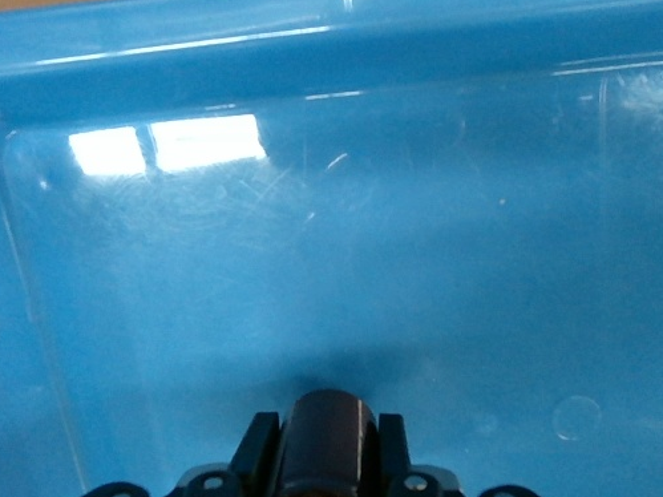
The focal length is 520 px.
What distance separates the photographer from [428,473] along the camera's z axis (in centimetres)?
12.2

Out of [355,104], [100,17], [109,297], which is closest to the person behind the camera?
[100,17]

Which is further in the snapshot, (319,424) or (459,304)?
(459,304)

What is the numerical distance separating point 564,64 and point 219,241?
0.368 ft

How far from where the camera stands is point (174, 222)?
0.161m

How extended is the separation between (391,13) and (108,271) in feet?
0.378

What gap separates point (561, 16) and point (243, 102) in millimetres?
86

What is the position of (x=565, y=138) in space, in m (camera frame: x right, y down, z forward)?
(0.068, -0.032, 0.146)

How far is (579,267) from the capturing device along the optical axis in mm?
154

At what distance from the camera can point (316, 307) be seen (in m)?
0.164

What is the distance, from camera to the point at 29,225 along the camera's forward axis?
165mm

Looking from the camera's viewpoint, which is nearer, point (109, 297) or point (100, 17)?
point (100, 17)

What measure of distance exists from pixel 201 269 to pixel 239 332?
0.079ft

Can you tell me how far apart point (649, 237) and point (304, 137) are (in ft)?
0.353

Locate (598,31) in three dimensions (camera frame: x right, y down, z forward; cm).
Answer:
(6.5, -5.3, 12.4)

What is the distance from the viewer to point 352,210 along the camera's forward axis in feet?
0.512

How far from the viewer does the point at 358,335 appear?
0.165 meters

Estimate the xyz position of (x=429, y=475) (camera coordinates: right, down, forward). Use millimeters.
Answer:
(24, 54, 120)

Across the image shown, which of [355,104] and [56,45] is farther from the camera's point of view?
[355,104]

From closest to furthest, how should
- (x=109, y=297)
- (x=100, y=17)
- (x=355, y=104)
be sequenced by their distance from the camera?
(x=100, y=17) < (x=355, y=104) < (x=109, y=297)

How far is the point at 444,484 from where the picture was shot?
12.4 centimetres

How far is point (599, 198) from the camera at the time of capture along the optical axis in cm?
14.9
